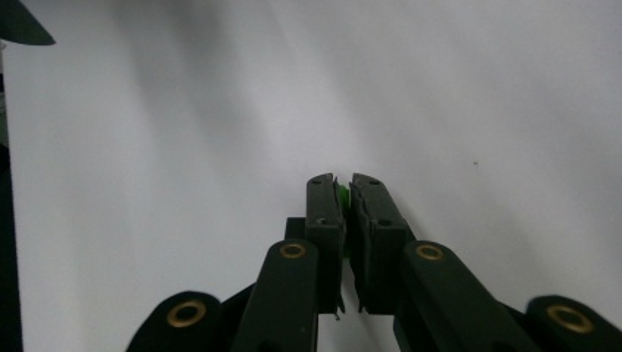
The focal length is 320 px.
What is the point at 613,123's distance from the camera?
11.6cm

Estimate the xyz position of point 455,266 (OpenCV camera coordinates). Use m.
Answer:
(0.029, 0.018, 0.064)

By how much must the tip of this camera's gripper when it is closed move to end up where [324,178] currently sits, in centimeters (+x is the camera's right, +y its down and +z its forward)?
(-0.4, -0.6, -0.7)

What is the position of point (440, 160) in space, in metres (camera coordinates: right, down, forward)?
(0.048, -0.006, 0.118)

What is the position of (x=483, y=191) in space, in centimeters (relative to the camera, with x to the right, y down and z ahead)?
(6.1, 0.6, 11.2)

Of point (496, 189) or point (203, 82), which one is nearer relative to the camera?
point (496, 189)

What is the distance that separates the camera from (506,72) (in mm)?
127

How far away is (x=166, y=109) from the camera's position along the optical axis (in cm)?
13.8

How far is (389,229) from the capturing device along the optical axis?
7.2 centimetres

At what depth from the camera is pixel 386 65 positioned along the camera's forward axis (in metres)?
0.134

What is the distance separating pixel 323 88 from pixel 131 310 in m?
0.110

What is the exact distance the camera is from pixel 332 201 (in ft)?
0.279

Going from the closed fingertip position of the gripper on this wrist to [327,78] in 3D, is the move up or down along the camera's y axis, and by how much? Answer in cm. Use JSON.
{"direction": "up", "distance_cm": 4.8}

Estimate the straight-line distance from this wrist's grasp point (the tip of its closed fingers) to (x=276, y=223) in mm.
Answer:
24

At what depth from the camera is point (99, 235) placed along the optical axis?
0.402ft

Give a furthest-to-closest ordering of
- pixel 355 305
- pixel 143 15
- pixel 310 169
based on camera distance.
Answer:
pixel 143 15, pixel 310 169, pixel 355 305

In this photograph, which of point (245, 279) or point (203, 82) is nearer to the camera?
point (245, 279)

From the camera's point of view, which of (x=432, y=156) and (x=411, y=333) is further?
(x=432, y=156)

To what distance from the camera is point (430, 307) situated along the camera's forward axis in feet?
0.182

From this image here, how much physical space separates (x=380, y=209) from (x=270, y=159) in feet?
0.190

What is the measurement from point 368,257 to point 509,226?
64 mm

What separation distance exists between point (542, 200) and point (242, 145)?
0.111 metres

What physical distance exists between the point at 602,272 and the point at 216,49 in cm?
16.8

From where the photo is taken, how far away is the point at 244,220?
0.118 meters

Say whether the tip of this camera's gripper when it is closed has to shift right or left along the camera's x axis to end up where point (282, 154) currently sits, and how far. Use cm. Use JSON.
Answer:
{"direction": "left", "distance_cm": 2.0}

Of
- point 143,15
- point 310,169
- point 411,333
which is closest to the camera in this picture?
point 411,333

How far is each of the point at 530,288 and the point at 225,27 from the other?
0.527ft
